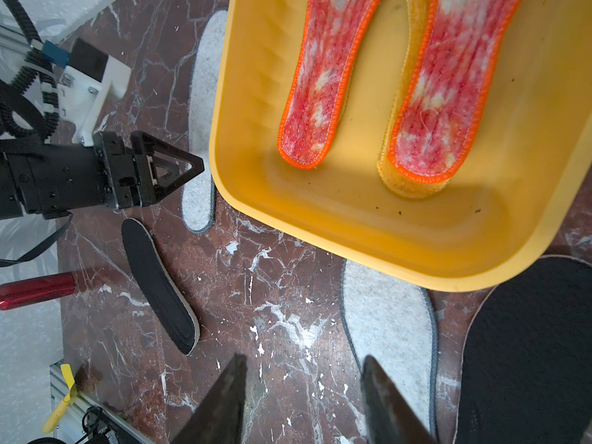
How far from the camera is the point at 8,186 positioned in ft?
0.64

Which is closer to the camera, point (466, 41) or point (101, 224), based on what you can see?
point (466, 41)

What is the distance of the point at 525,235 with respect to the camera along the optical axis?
0.13m

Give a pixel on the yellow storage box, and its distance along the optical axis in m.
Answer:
(376, 265), 0.164 m

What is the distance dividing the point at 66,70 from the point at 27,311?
670 millimetres

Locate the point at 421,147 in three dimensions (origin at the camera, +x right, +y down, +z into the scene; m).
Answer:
(0.096, -0.053, 0.188)

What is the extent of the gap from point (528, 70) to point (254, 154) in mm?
229

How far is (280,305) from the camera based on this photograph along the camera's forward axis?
291 millimetres

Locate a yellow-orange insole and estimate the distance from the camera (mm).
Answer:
(411, 188), 206 mm

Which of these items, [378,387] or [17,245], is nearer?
[378,387]

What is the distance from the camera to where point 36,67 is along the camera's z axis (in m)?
0.21

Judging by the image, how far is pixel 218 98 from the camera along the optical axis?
22.2cm

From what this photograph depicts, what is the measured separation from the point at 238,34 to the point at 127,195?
168 mm

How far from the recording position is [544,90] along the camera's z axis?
163 mm

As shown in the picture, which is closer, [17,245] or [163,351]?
[163,351]

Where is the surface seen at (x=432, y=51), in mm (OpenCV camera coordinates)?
(100, -115, 180)

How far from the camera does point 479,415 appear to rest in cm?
19.2

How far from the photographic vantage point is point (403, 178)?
206 mm

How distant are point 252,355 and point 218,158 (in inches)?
8.96
